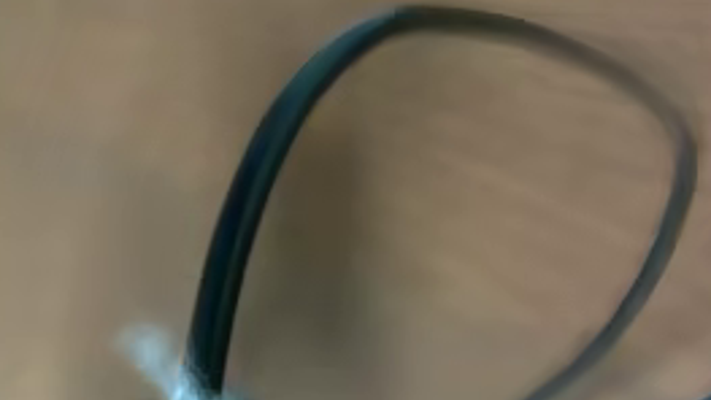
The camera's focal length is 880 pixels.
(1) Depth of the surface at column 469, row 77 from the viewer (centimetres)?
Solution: 33.6 centimetres.
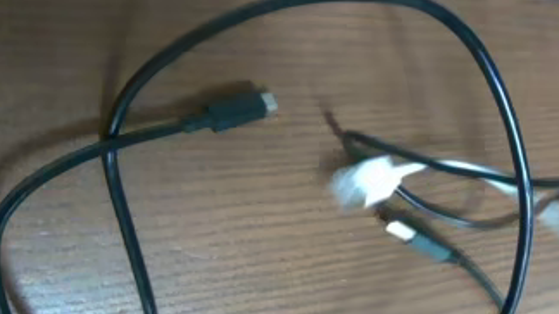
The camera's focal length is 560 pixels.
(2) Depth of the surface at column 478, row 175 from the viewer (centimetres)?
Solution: 25.9 centimetres.
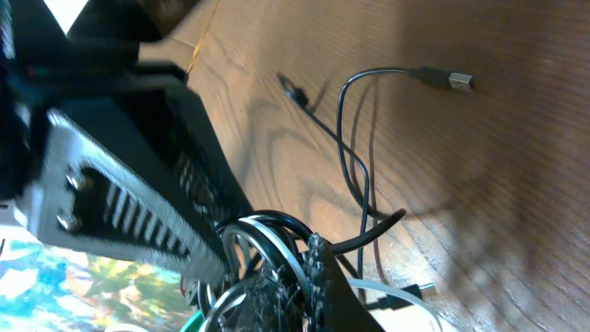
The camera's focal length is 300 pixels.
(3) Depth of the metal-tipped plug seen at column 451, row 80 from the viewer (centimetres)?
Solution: 18.9 centimetres.
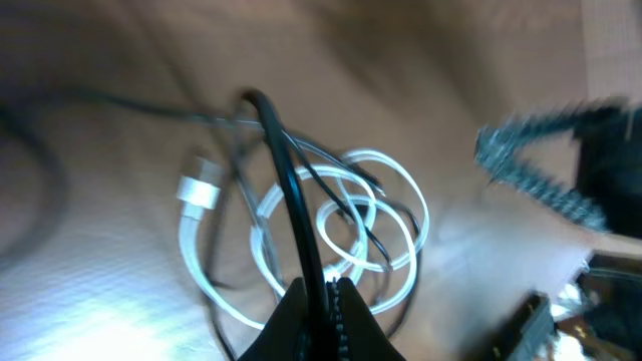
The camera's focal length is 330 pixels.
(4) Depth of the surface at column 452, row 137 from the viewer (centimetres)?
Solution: 35.9 centimetres.
